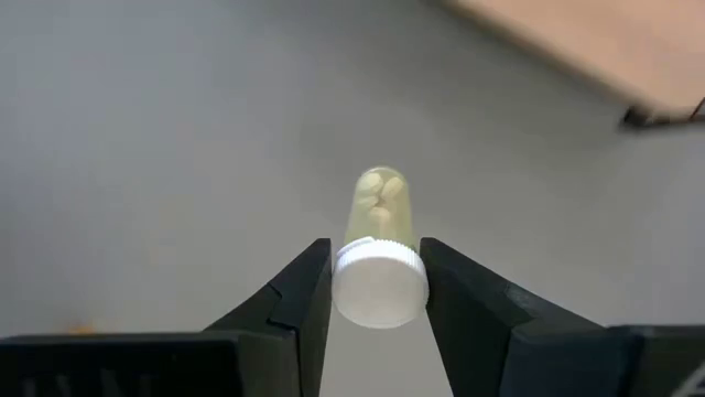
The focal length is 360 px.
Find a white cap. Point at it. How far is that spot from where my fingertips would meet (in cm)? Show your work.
Where the fingertips would meet: at (384, 259), depth ~ 10.9 cm
White cap: at (380, 281), depth ~ 9.3 cm
Ahead = object depth - fingertip depth = 9.3 - 10.9 = -1.6 cm
Right of the fingertips ~ -0.3 cm
Down from the fingertips ~ 0.3 cm
Distance = sqrt(ahead**2 + right**2 + down**2) = sqrt((-1.6)**2 + (-0.3)**2 + 0.3**2) = 1.7 cm
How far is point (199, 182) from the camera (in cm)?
27.7
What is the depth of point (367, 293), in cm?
9.4
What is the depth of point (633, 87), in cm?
18.3
